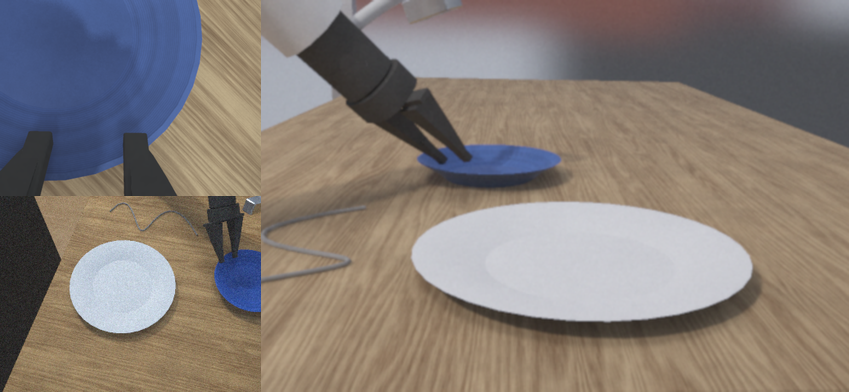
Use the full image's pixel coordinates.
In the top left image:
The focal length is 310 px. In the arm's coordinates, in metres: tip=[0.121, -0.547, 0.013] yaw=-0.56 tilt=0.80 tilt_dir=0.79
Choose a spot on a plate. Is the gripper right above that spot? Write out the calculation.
Plate: pixel (45, 56)
Spot straight below the gripper: (83, 139)
Error right in the picture ≈ -0.021 m
Error up in the picture ≈ 0.046 m
Picture right, in the arm's axes = (cos(yaw), sin(yaw)) = (cos(-0.56), sin(-0.56)) = (0.847, -0.531)
Picture up, in the arm's axes = (-sin(yaw), cos(yaw)) = (0.531, 0.847)
Move = error right * picture right + error up * picture up = -0.021 * (0.847, -0.531) + 0.046 * (0.531, 0.847) = (0.007, 0.050) m
Goal = tip + move = (0.121, -0.547) + (0.007, 0.050) = (0.128, -0.497) m
Length of the move = sqrt(0.007^2 + 0.050^2) = 0.050 m
Lined up (within 0.02 m)? 0.050 >= 0.02, so no
